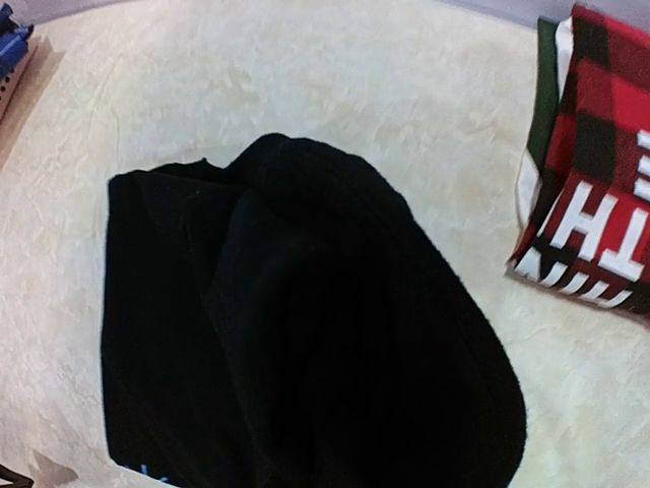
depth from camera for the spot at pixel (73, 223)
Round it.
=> about 27 cm
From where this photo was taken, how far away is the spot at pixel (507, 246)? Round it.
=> about 21 cm
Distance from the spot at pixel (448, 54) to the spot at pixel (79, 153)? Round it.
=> about 35 cm
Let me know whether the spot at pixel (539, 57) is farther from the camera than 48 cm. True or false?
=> false
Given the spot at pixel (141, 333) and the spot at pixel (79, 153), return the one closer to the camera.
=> the spot at pixel (141, 333)
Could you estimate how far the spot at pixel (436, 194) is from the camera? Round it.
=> about 22 cm
